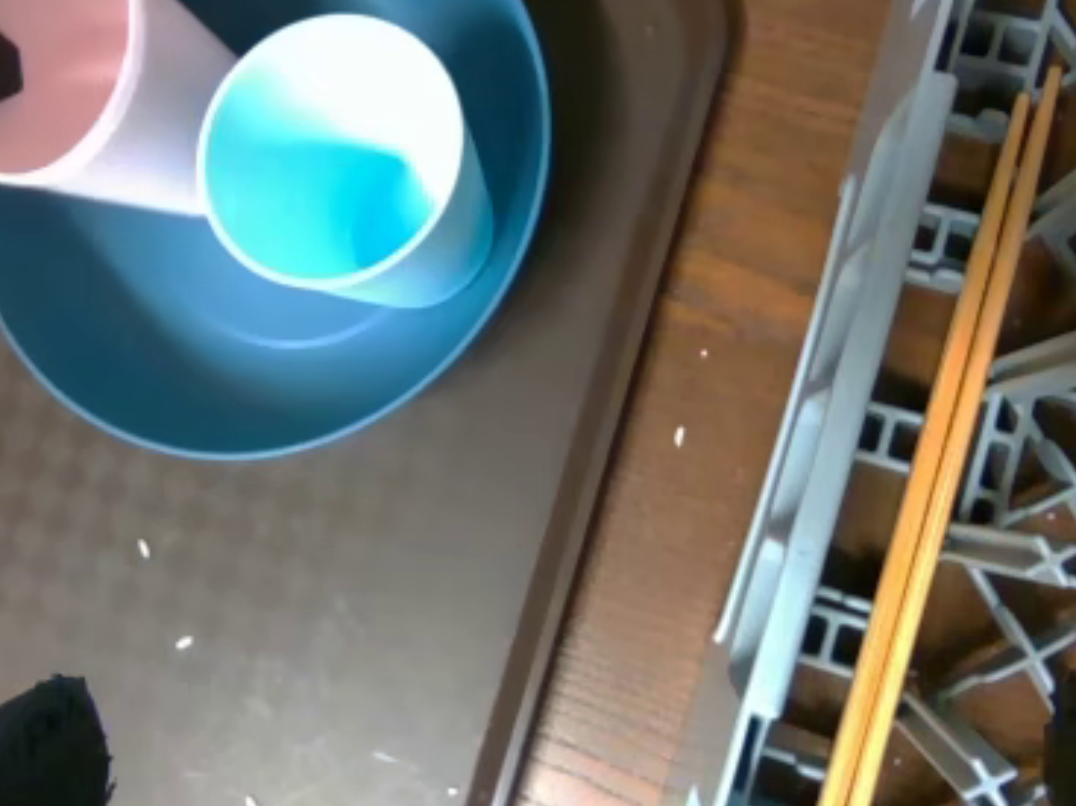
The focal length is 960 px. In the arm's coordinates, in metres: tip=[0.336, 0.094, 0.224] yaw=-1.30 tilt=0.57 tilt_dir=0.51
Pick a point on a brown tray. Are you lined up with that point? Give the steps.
Brown tray: pixel (359, 572)
Where the gripper would land: (655, 593)
Error right in the picture ≈ -0.104 m
Error up in the picture ≈ 0.005 m
Picture right, in the arm's axes = (cos(yaw), sin(yaw)) = (cos(-1.30), sin(-1.30)) = (0.267, -0.964)
Picture up, in the arm's axes = (-sin(yaw), cos(yaw)) = (0.964, 0.267)
Move = error right * picture right + error up * picture up = -0.104 * (0.267, -0.964) + 0.005 * (0.964, 0.267) = (-0.023, 0.102) m
New position = tip + move = (0.336, 0.094) + (-0.023, 0.102) = (0.313, 0.196) m
Distance to move = sqrt((-0.023)^2 + 0.102^2) = 0.105 m
Lined up (within 0.02 m)? 0.105 >= 0.02, so no
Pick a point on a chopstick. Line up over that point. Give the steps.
Chopstick: pixel (1015, 224)
Where the gripper would land: (655, 593)
Error right in the picture ≈ 0.096 m
Error up in the picture ≈ 0.101 m
Picture right, in the arm's axes = (cos(yaw), sin(yaw)) = (cos(-1.30), sin(-1.30)) = (0.267, -0.964)
Picture up, in the arm's axes = (-sin(yaw), cos(yaw)) = (0.964, 0.267)
Move = error right * picture right + error up * picture up = 0.096 * (0.267, -0.964) + 0.101 * (0.964, 0.267) = (0.123, -0.066) m
New position = tip + move = (0.336, 0.094) + (0.123, -0.066) = (0.459, 0.028) m
Distance to move = sqrt(0.123^2 + (-0.066)^2) = 0.140 m
Already lined up (within 0.02 m)? 0.140 >= 0.02, so no
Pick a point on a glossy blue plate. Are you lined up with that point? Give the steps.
Glossy blue plate: pixel (215, 364)
Where the gripper would land: (655, 593)
Error right in the picture ≈ -0.159 m
Error up in the picture ≈ 0.079 m
Picture right, in the arm's axes = (cos(yaw), sin(yaw)) = (cos(-1.30), sin(-1.30)) = (0.267, -0.964)
Picture up, in the arm's axes = (-sin(yaw), cos(yaw)) = (0.964, 0.267)
Move = error right * picture right + error up * picture up = -0.159 * (0.267, -0.964) + 0.079 * (0.964, 0.267) = (0.034, 0.174) m
New position = tip + move = (0.336, 0.094) + (0.034, 0.174) = (0.370, 0.268) m
Distance to move = sqrt(0.034^2 + 0.174^2) = 0.177 m
Lined up (within 0.02 m)? 0.177 >= 0.02, so no
